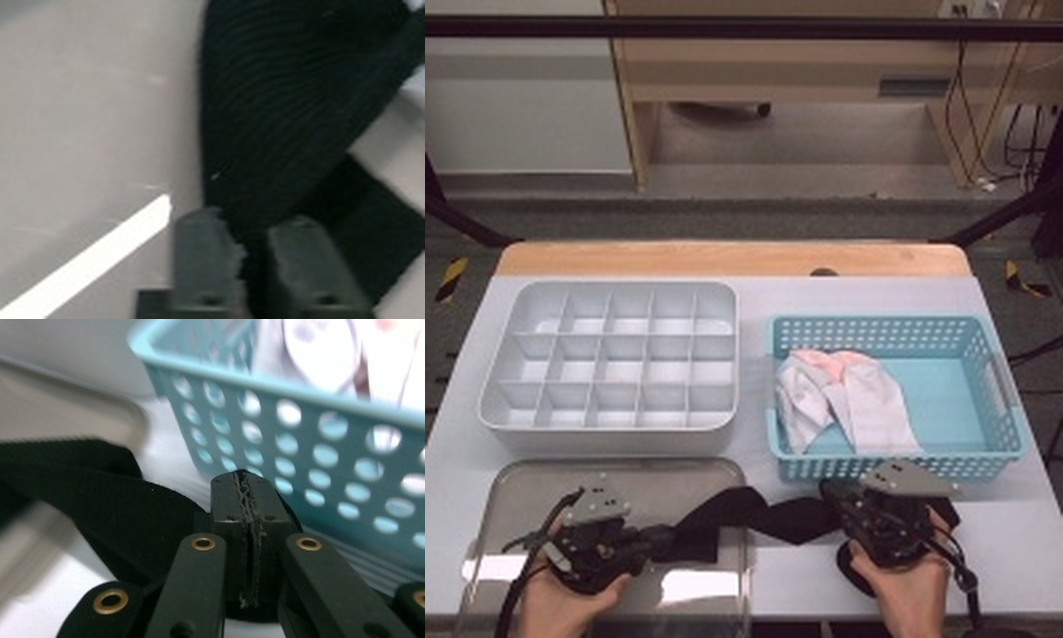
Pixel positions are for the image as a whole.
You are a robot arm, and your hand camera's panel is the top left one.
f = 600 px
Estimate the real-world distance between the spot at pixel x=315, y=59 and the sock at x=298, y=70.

0.9cm.

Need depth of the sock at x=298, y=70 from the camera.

14.7cm.

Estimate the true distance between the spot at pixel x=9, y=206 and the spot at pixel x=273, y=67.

6.8cm.

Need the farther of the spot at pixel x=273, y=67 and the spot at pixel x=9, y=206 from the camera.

The spot at pixel x=273, y=67.

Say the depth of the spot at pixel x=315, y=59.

15.3cm.

